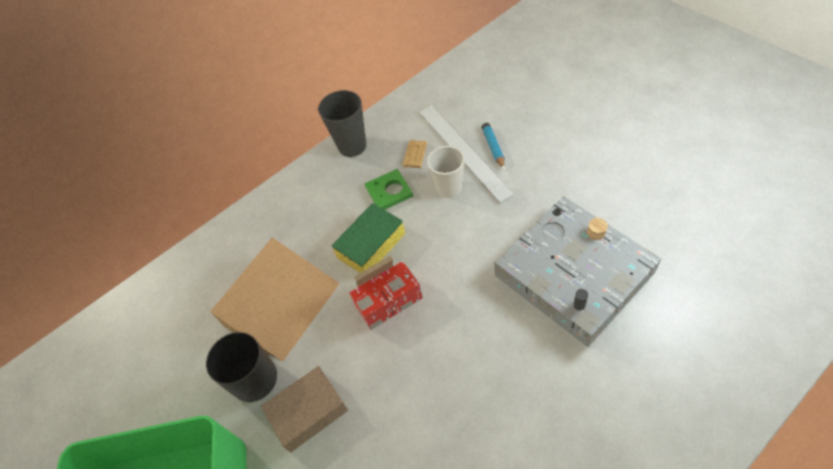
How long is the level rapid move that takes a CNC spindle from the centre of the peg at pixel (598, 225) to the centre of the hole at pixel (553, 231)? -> about 6.8 cm
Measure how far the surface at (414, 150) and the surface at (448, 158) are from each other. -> about 11.0 cm
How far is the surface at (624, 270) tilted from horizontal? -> about 1°
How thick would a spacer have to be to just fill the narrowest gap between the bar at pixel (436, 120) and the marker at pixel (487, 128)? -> about 1.8 cm
